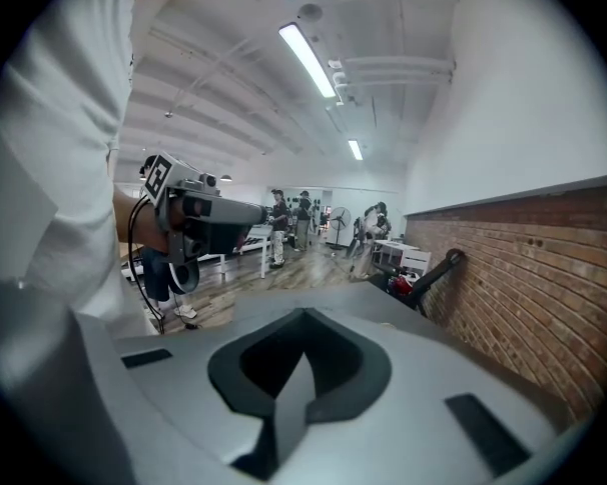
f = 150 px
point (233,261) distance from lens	303.1cm
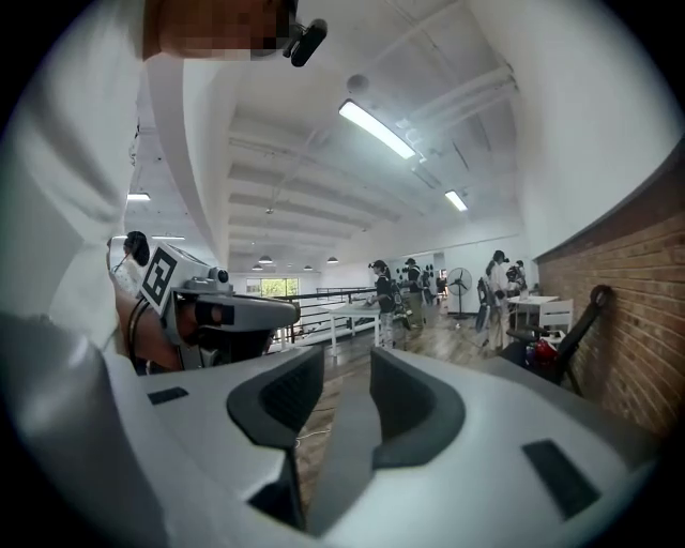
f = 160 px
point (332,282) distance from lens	490.5cm
